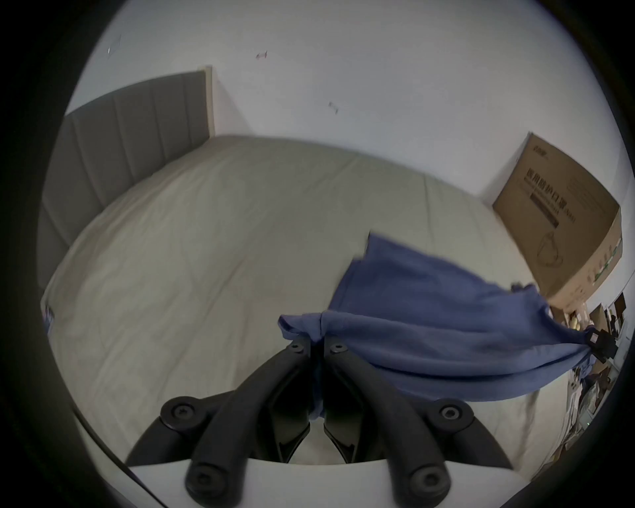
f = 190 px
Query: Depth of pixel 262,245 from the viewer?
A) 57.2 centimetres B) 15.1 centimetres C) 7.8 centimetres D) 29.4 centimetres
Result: D)
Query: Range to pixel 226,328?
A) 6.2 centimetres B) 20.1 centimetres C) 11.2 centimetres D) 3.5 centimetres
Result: B)
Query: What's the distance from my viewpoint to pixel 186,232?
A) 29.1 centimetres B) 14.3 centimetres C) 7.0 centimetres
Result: A)
